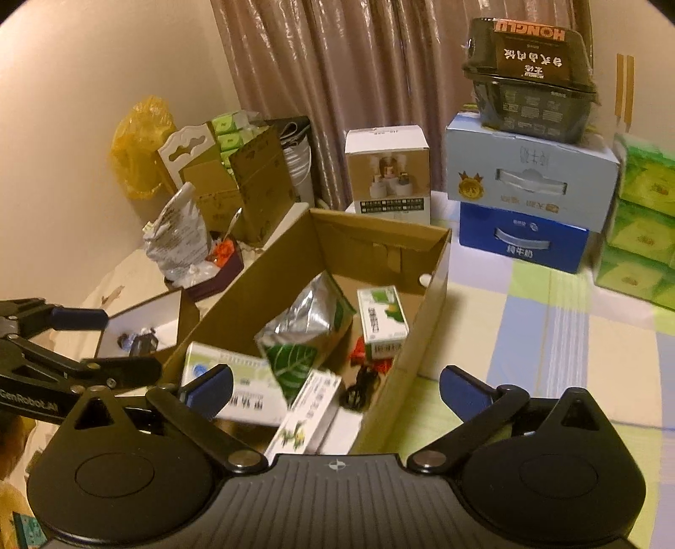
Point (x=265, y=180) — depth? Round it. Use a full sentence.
From the lens, point (x=265, y=180) is about 117 cm away.
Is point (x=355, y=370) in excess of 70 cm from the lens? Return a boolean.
False
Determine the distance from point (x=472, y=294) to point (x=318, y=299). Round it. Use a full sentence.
The segment joining point (x=472, y=294) and point (x=318, y=299) has a length of 23 cm.
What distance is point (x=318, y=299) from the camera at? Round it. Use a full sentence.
Along the camera's viewing axis, point (x=318, y=299) is 39 cm out.
